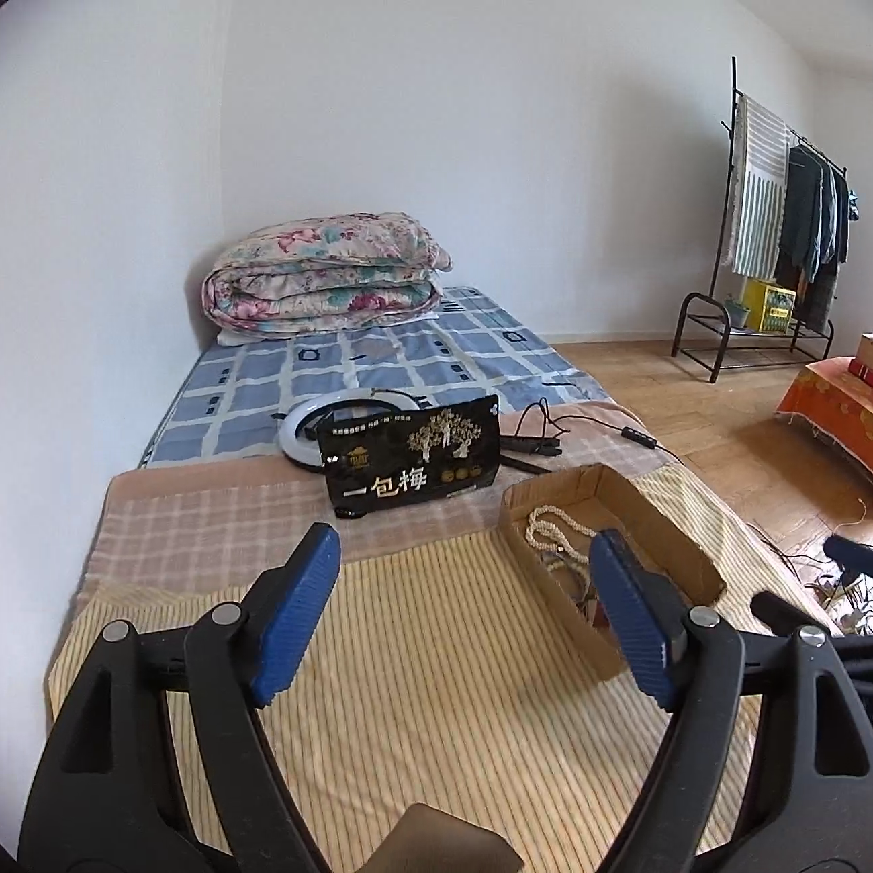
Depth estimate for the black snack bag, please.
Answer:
0.51 m
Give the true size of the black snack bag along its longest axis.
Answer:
0.23 m
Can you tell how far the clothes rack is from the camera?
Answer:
1.79 m
